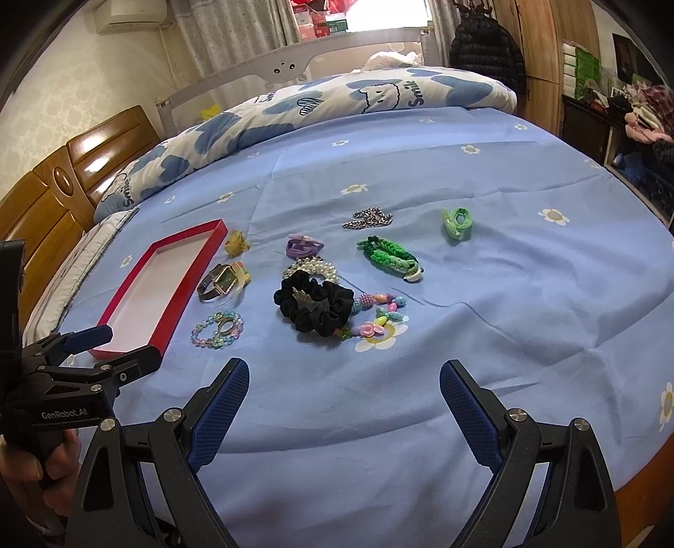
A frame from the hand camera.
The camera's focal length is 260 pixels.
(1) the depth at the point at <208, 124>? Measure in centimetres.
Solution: 80.4 centimetres
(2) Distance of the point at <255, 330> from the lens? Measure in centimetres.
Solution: 26.1 centimetres
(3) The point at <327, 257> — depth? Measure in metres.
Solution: 0.321 metres
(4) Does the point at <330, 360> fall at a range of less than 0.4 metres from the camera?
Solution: yes
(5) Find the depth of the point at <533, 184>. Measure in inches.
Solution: 13.7 inches
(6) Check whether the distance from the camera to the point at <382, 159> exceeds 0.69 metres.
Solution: no
